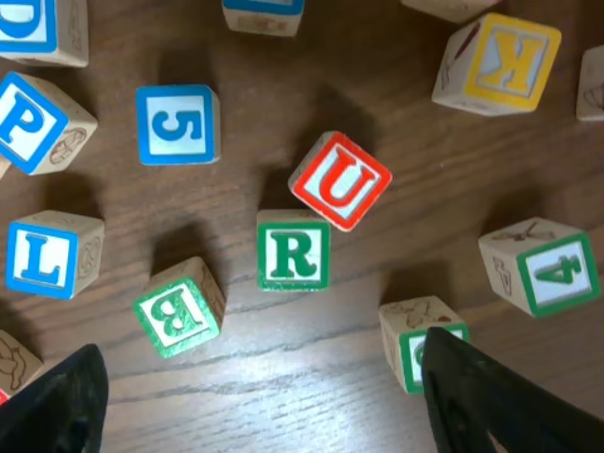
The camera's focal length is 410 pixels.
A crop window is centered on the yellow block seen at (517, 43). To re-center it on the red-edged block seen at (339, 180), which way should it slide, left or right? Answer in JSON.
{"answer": "left"}

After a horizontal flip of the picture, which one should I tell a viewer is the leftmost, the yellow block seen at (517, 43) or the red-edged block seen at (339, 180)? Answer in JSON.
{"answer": "the yellow block"}

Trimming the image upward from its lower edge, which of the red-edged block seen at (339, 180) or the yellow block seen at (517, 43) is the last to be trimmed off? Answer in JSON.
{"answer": "the yellow block"}

